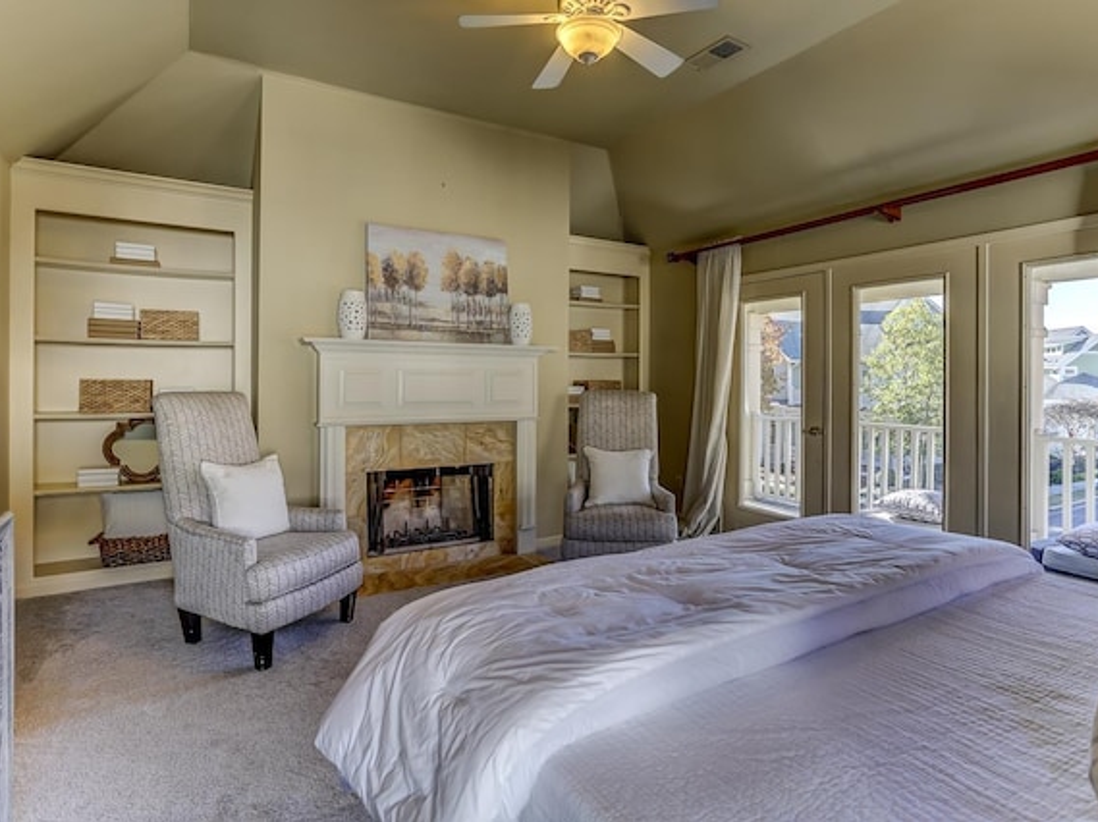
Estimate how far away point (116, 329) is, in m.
3.854
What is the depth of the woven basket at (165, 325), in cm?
397.6
